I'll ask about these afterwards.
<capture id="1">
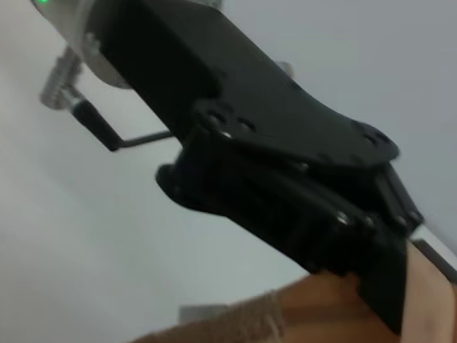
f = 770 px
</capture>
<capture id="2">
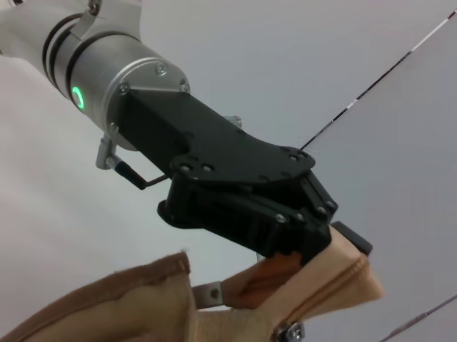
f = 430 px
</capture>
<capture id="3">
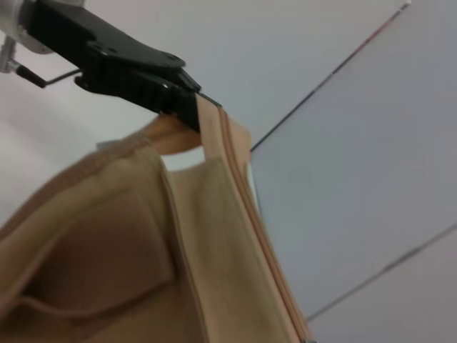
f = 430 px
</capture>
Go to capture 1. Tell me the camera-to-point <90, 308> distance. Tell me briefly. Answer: I'd estimate 43.8 centimeters.
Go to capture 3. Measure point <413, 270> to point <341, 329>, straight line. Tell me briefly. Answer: Approximately 11.2 centimeters.
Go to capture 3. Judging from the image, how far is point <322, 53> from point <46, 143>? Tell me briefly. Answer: Roughly 48.2 centimeters in a straight line.
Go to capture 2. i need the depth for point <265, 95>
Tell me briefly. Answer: 74.1 centimeters, roughly.
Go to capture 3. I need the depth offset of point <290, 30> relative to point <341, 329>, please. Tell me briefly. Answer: Roughly 21.1 centimeters.
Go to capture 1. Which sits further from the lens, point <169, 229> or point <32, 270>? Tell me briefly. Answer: The more distant is point <169, 229>.
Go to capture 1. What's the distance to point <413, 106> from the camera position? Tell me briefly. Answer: Point <413, 106> sits about 72.0 centimeters away.
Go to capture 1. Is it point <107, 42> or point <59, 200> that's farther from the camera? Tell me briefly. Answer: The more distant is point <59, 200>.
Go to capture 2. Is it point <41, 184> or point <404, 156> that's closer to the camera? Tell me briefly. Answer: Going with point <41, 184>.
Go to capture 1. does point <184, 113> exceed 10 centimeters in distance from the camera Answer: Yes.
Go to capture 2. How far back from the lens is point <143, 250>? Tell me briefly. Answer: It's about 53.9 centimeters away.
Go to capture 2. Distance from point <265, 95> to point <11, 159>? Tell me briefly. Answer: Roughly 41.3 centimeters in a straight line.
